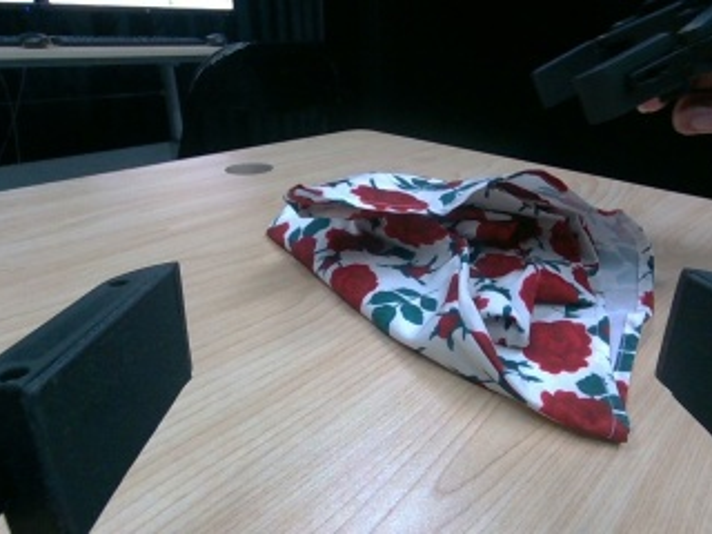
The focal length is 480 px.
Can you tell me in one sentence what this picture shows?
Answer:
A crumpled white fabric printed with red roses and green leaves lies on a light wooden table between dark gripper jaws, with another dark device and part of a hand at the upper right and a desk in the background.
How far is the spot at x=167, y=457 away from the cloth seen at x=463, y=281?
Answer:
About 134mm
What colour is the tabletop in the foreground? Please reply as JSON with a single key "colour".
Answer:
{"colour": "light brown"}
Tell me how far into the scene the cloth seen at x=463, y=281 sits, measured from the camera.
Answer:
About 212mm
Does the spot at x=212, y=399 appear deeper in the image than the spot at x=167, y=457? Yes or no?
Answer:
Yes
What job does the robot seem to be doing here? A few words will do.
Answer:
Handling or folding a cloth
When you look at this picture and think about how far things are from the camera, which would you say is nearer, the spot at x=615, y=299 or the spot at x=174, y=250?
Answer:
The spot at x=615, y=299
